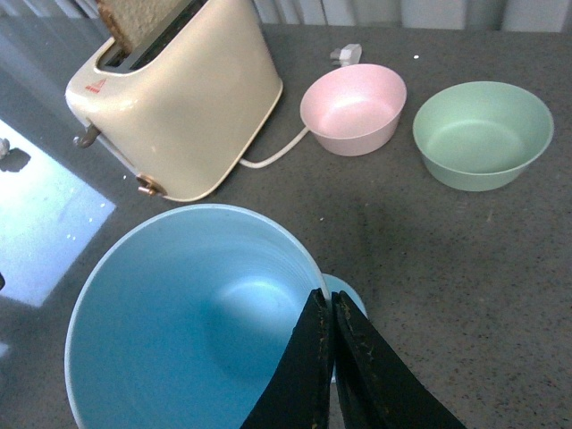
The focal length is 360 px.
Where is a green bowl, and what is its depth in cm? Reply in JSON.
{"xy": [483, 134], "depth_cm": 37.1}
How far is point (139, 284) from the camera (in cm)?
12.9
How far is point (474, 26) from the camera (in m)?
0.478
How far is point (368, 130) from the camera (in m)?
0.416
